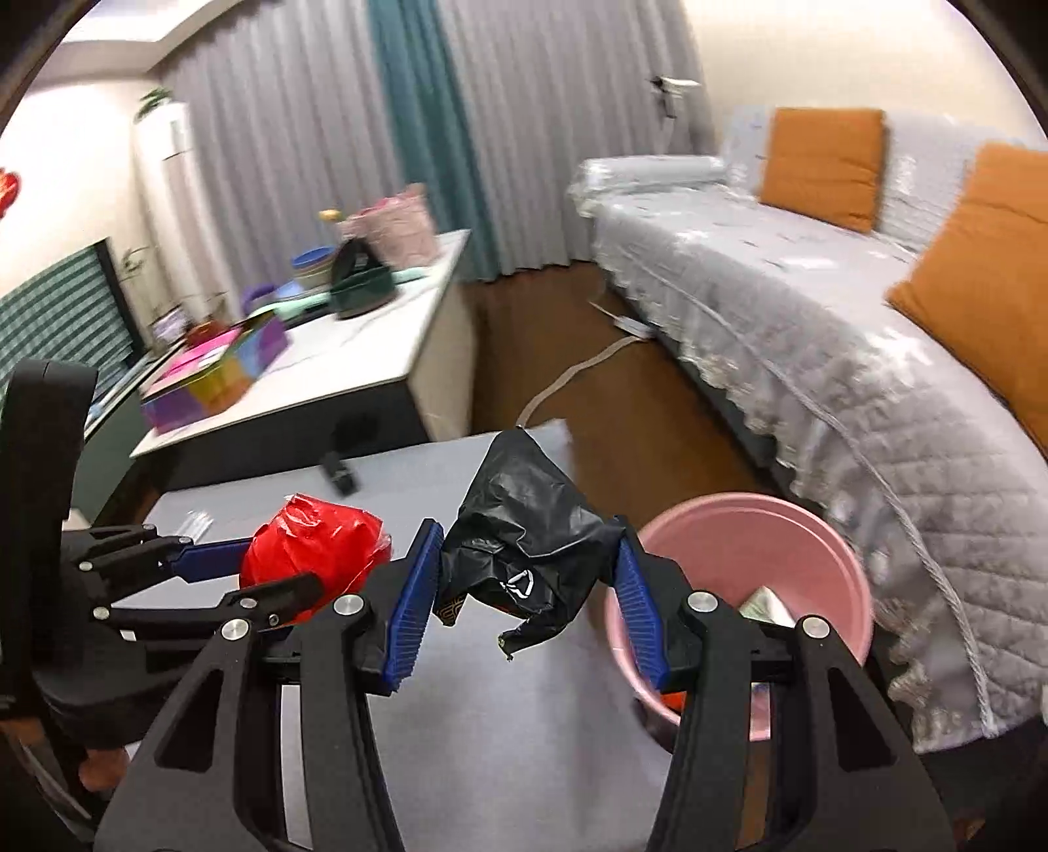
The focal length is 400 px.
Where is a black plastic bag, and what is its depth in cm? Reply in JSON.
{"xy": [529, 548], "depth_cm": 10.8}
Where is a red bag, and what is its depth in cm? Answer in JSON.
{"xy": [336, 542], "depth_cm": 16.7}
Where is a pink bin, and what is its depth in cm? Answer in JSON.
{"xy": [733, 545], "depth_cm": 39.3}
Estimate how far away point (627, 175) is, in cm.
139.5
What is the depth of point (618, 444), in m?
0.883
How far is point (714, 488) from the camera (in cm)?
72.5
